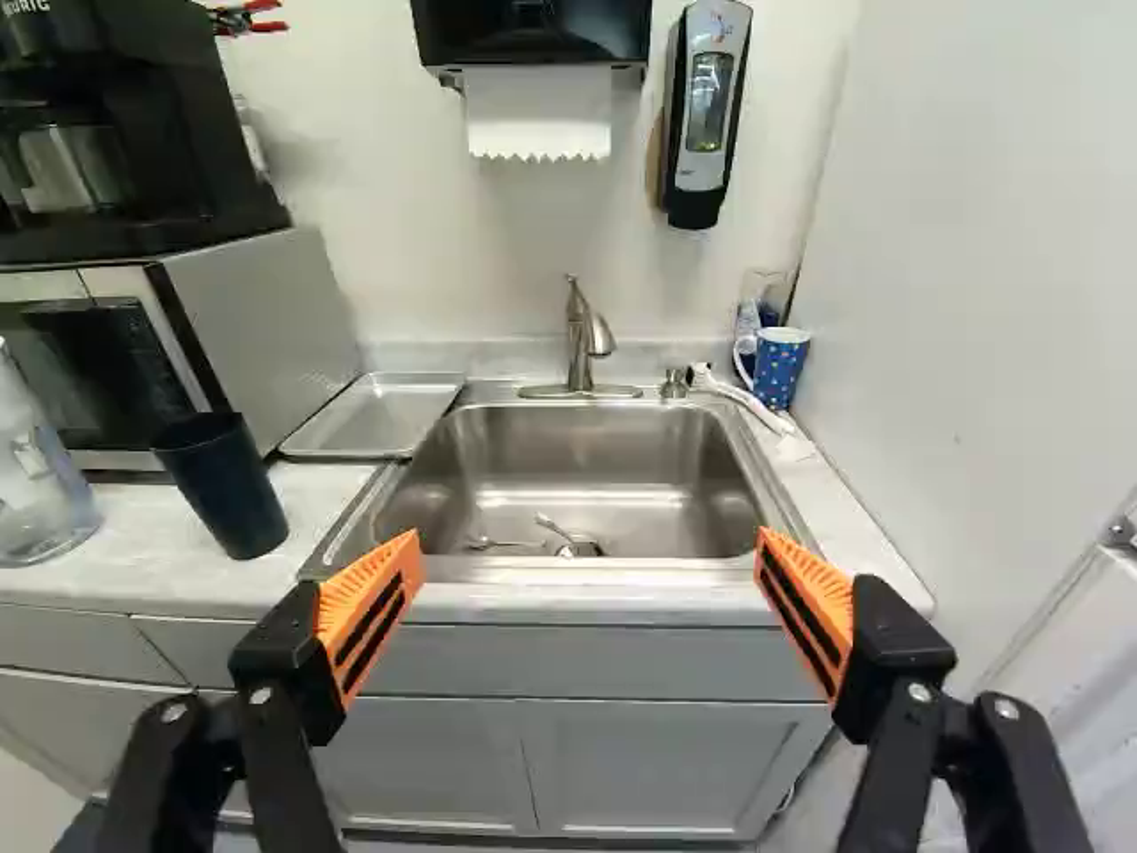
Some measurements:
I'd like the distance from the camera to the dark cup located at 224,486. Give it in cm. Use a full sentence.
From where the picture was taken, the dark cup located at 224,486 is about 43.6 centimeters away.

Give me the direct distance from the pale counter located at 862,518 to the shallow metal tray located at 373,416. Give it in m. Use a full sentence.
The 3D distance between the pale counter located at 862,518 and the shallow metal tray located at 373,416 comes to 0.795 meters.

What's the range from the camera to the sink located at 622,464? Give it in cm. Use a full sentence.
In camera coordinates, the sink located at 622,464 has a depth of 83.6 centimeters.

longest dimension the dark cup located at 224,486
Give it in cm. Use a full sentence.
At its longest, the dark cup located at 224,486 measures roughly 17.5 centimeters.

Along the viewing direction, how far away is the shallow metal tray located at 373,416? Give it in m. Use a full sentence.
In camera coordinates, the shallow metal tray located at 373,416 has a depth of 0.775 meters.

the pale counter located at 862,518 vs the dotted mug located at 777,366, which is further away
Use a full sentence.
Of the pale counter located at 862,518 and the dotted mug located at 777,366, the more distant from the viewpoint is the dotted mug.

